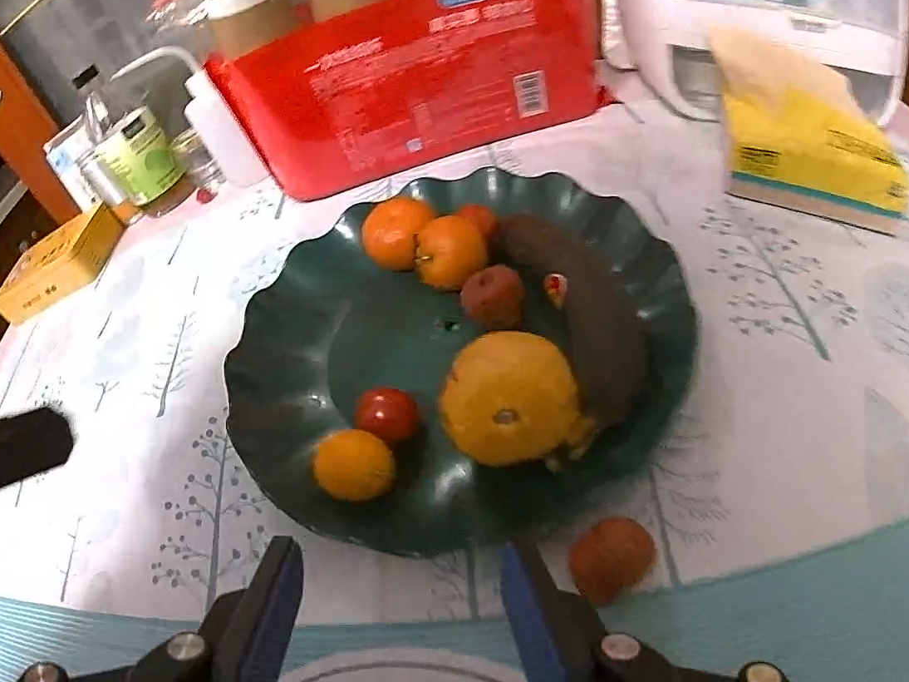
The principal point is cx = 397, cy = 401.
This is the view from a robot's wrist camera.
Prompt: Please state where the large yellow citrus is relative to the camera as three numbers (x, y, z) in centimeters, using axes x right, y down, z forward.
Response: (3.9, -0.5, 17.8)

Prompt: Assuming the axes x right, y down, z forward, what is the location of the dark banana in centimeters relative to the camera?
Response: (8.3, -3.8, 20.1)

